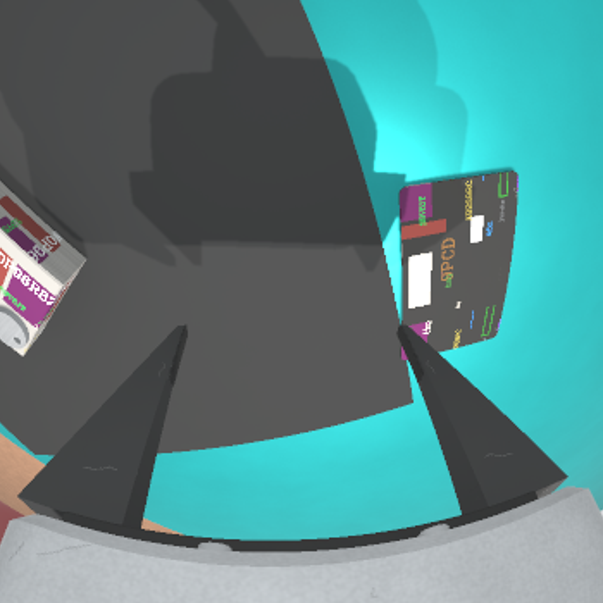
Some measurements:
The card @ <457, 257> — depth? 13.5 cm
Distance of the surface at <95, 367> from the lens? 16.2 cm
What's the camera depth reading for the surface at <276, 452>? 21.2 cm
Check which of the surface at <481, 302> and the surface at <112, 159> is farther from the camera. the surface at <481, 302>
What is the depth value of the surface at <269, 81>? 9.5 cm
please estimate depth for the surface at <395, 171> 11.6 cm
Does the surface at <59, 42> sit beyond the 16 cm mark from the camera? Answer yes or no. no
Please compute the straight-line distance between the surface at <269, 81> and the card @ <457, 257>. 9.9 cm
